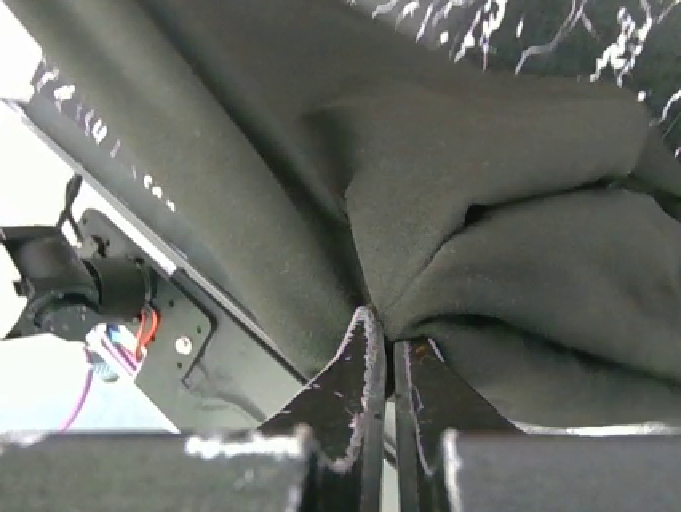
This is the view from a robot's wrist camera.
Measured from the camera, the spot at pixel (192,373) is 23 inches away.
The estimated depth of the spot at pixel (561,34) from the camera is 17 inches.
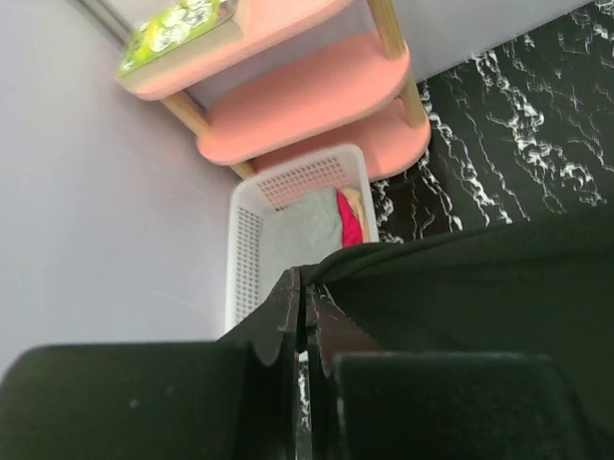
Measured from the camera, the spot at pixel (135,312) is 18 inches away.
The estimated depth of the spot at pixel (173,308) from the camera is 21 inches.
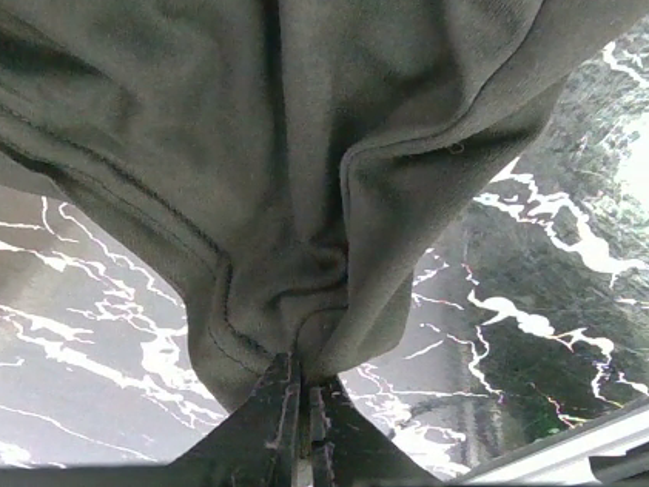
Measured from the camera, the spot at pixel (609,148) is 6 inches away.
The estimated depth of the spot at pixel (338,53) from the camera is 5 inches.
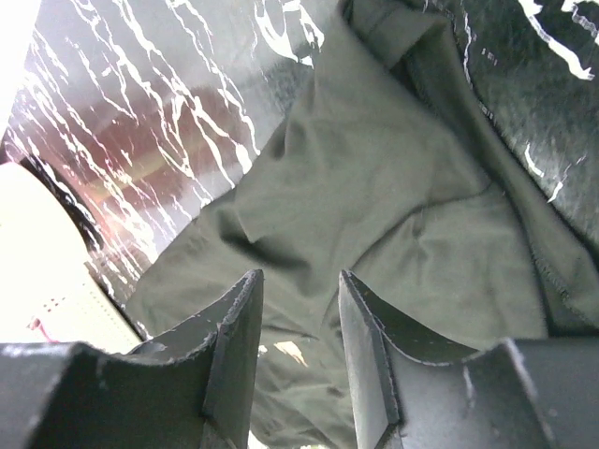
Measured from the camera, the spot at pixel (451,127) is 7 inches away.
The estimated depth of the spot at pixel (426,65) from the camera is 6 inches.
